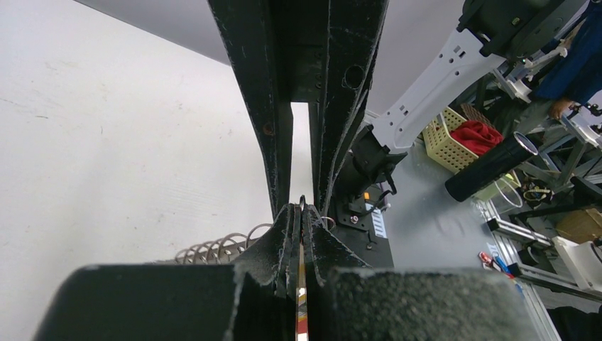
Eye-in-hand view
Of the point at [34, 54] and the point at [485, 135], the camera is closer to the point at [34, 54].
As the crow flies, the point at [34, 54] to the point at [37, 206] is 0.261 meters.
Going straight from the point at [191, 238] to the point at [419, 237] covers 0.464 meters.
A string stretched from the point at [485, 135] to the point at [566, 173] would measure 3.648 meters.
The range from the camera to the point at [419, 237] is 0.650 meters.
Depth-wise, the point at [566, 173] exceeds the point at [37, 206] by 3.254 meters.
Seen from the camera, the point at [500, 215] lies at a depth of 0.902 meters.
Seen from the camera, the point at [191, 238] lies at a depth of 0.403 meters.
